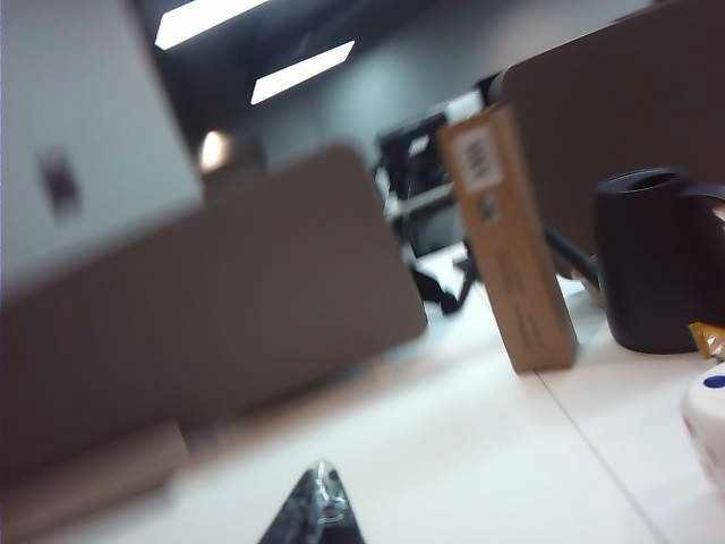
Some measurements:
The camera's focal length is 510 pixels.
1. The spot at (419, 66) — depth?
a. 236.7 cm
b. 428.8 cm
b
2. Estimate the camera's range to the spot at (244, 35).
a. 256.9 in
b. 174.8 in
b
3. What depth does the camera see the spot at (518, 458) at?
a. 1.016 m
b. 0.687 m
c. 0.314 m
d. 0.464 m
d
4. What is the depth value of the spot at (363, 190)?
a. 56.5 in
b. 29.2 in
b
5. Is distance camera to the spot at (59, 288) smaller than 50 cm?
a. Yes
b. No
b
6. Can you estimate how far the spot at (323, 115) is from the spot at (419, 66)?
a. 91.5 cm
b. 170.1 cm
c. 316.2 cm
a
